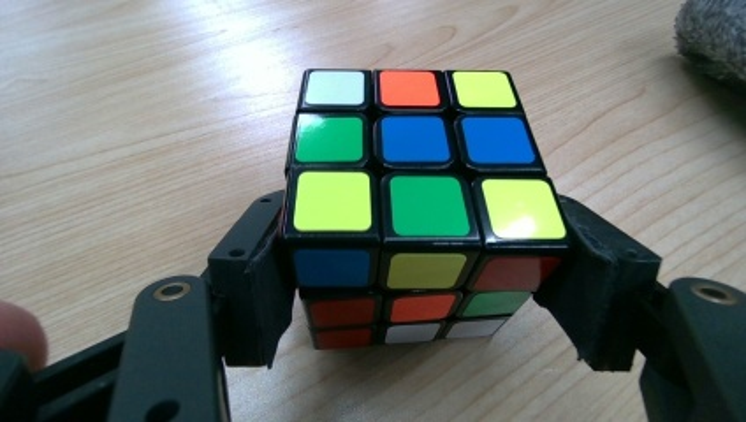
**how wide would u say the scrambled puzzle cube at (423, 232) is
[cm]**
5.3 cm.

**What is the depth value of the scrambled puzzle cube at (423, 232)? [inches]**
2.7 in.

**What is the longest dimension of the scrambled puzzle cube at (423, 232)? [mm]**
75 mm.

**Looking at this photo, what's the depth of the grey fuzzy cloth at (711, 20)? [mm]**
168 mm.

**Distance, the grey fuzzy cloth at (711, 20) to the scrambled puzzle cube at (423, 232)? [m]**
0.195 m.

